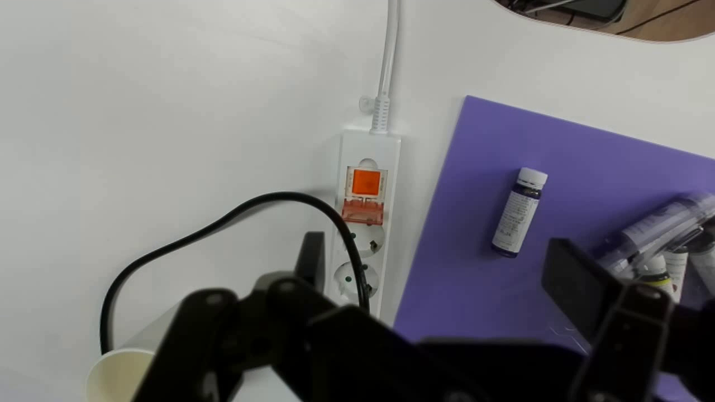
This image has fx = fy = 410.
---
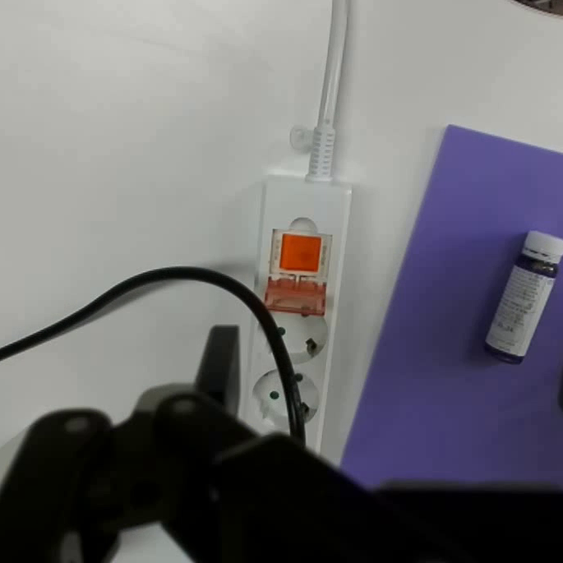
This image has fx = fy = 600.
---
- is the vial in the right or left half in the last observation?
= right
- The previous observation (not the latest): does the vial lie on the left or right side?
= right
